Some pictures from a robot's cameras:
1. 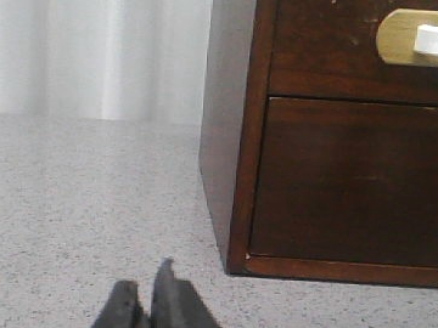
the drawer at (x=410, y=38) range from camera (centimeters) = 34.1
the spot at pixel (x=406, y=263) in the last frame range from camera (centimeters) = 38.3
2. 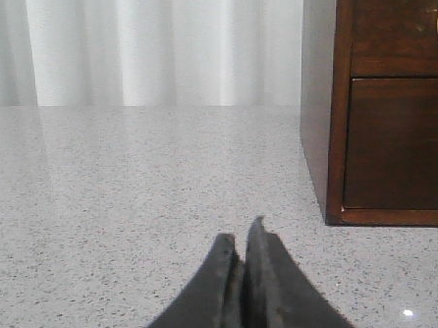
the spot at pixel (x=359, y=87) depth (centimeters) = 33.2
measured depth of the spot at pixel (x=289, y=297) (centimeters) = 8.0
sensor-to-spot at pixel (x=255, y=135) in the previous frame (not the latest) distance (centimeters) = 35.4
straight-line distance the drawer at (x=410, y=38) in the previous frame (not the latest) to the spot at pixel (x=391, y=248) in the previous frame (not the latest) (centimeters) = 12.6
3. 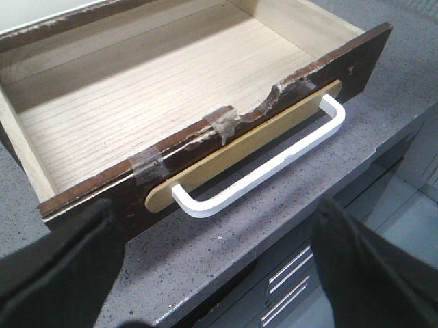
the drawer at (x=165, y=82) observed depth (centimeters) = 37.6
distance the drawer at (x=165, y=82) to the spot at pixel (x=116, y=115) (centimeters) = 6.8
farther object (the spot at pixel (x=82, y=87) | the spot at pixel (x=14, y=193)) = spot at pixel (x=14, y=193)
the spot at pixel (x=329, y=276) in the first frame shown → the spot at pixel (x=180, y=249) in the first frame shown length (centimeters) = 9.9
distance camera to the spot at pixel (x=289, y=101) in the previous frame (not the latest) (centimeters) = 78.1
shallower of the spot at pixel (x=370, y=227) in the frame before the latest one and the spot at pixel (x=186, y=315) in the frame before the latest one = spot at pixel (x=186, y=315) in the frame before the latest one
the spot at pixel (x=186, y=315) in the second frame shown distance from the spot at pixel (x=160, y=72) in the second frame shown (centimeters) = 72.1
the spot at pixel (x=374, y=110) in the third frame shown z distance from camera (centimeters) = 49.0
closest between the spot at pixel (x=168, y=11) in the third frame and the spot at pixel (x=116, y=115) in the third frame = spot at pixel (x=116, y=115) in the third frame
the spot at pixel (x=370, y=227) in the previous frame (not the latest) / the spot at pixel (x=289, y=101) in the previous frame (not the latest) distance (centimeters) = 44.2
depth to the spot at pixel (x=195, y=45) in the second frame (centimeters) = 75.2
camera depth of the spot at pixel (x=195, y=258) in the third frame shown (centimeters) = 35.6
